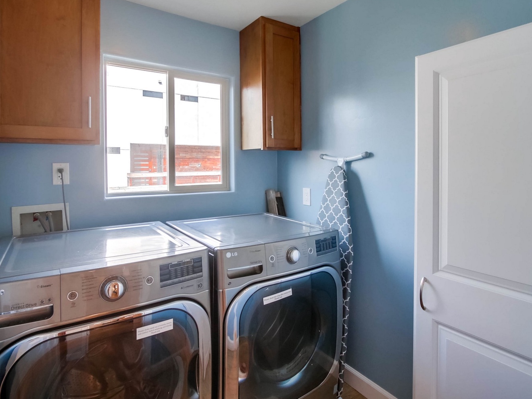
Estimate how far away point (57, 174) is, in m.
1.782
